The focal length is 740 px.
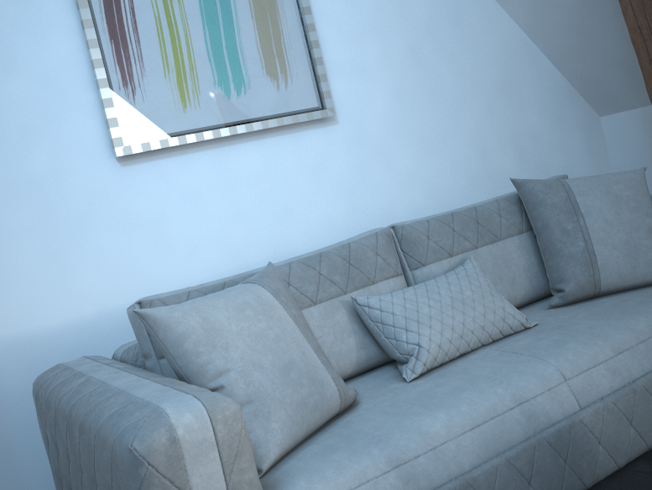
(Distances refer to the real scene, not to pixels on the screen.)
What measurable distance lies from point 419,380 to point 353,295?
1.20 feet

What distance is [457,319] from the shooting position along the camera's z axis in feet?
7.61

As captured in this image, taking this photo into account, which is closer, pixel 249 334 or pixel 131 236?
pixel 249 334

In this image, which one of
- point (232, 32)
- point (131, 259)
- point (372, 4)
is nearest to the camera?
point (131, 259)

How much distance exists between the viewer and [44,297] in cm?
255

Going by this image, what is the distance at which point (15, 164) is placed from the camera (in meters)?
2.51

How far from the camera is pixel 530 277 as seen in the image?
2763mm

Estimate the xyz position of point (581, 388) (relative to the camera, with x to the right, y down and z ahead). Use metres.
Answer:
(0.71, 0.40, 2.09)

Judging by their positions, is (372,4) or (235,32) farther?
(372,4)

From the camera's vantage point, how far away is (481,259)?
2692 mm

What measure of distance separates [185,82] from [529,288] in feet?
4.93

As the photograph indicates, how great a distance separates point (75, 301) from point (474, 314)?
1367 mm

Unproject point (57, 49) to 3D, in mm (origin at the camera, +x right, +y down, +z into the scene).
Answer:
(-952, -693, 2601)

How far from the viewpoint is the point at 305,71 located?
3092 mm

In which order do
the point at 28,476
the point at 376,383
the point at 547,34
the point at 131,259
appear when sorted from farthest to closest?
the point at 547,34
the point at 131,259
the point at 28,476
the point at 376,383

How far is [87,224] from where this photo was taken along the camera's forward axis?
2632 millimetres

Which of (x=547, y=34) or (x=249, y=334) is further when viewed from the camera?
(x=547, y=34)

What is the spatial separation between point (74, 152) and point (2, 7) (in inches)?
21.3

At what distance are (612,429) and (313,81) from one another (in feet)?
5.87

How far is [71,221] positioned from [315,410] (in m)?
1.21

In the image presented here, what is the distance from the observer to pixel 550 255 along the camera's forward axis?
2698 millimetres

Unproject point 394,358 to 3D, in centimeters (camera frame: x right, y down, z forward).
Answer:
(21, 35, 229)

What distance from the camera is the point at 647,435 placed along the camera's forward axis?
2.16m
